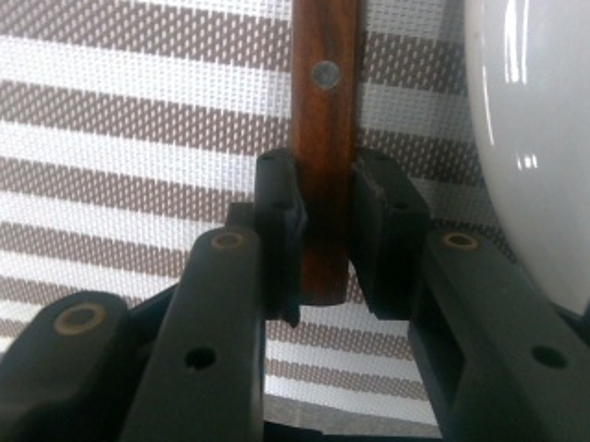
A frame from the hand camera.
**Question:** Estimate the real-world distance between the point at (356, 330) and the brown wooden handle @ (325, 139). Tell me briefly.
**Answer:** Roughly 7.1 cm in a straight line.

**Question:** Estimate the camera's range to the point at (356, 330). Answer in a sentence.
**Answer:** It's about 13.4 cm away.

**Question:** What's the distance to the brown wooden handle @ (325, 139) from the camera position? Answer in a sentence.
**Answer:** It's 9.1 cm away.

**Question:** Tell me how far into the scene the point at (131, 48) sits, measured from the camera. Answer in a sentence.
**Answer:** The depth is 9.9 cm.

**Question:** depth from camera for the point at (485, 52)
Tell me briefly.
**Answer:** About 9.1 cm.

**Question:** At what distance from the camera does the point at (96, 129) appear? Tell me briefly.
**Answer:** About 11.0 cm.

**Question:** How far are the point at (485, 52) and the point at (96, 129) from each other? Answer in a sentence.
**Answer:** I'd say 10.1 cm.

